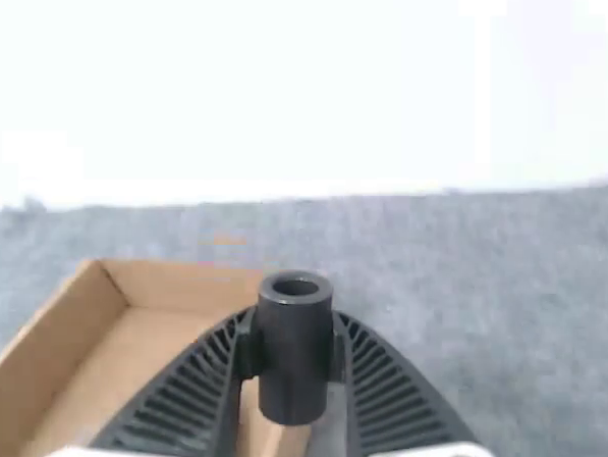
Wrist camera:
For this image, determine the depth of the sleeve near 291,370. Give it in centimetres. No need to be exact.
11 cm or so.
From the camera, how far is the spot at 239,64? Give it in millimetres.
304 mm, roughly.
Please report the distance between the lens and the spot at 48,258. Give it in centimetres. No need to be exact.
Roughly 36 cm.
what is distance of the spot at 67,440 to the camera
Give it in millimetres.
Looks like 249 mm.
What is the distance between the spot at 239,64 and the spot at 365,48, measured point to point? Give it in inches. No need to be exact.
~3 in
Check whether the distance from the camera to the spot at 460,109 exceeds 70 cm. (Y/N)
N
